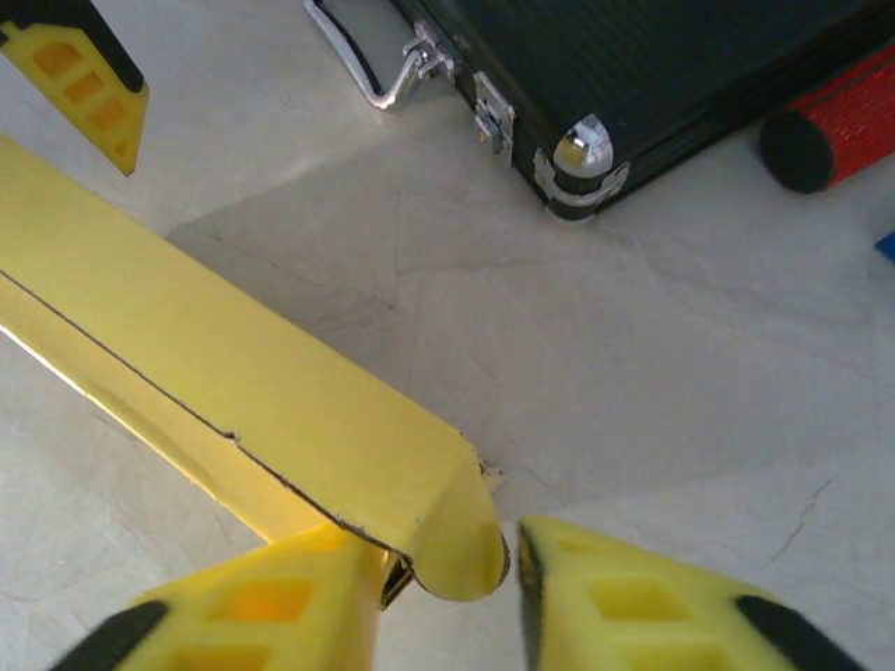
Q: Find the depth of the box @ (238, 378). (Unit: inches)
A: 3.8 in
Q: on the wrist cam picture how far up or down is the box @ (238, 378) from where the fingers aim
(Unit: inches)
A: 0.9 in up
Q: Is the box @ (238, 378) on the gripper's right or left side?
A: Left
